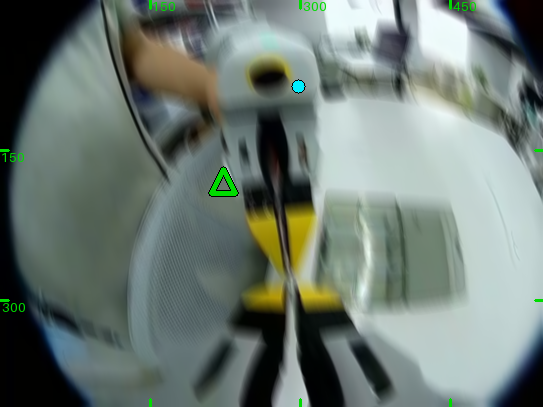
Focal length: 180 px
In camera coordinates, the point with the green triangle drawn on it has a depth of 28.2cm.
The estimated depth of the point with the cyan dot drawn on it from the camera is 9.8cm.
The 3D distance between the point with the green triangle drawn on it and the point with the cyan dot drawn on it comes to 21.8cm.
